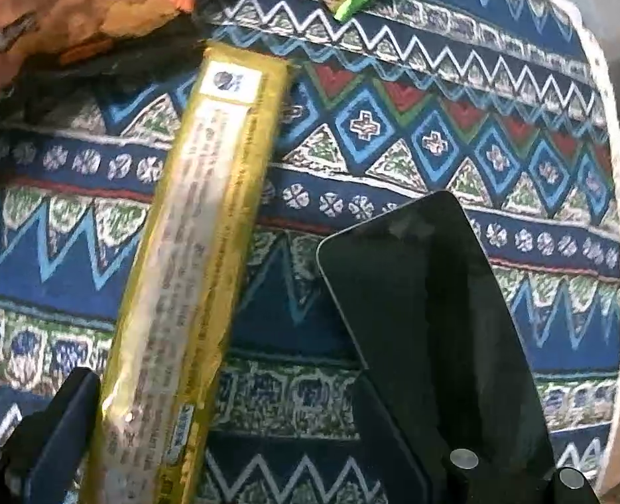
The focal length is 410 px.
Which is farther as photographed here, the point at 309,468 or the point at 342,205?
the point at 342,205

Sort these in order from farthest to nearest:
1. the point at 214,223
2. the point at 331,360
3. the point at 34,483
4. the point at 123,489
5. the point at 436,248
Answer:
the point at 436,248 → the point at 331,360 → the point at 214,223 → the point at 123,489 → the point at 34,483

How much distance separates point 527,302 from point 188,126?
170mm

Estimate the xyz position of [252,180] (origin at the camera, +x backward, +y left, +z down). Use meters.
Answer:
(-0.134, 0.019, -0.024)

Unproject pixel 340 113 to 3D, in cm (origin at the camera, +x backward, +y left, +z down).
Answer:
(-18.0, -1.6, -6.3)

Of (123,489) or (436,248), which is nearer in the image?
(123,489)

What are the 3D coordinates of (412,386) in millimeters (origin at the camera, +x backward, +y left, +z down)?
(-156, -43, 53)

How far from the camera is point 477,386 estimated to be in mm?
165

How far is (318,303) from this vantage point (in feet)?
0.507

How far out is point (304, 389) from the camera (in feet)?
0.478

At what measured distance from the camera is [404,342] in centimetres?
16.0

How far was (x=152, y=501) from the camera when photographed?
3.86 inches

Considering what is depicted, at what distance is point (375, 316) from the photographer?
6.26 inches

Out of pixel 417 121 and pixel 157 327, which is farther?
pixel 417 121

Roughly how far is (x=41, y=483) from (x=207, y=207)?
0.093 meters

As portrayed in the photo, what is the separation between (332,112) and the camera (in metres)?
0.179

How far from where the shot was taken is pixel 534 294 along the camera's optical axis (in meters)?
0.182

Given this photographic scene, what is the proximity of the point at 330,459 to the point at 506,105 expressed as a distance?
0.208 m

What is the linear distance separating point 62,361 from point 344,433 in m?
0.108

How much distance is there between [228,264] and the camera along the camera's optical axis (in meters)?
0.124

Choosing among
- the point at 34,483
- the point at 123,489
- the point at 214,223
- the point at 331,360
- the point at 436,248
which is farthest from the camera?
the point at 436,248

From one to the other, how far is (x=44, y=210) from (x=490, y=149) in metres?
0.211

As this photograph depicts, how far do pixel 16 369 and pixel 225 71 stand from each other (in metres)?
0.136
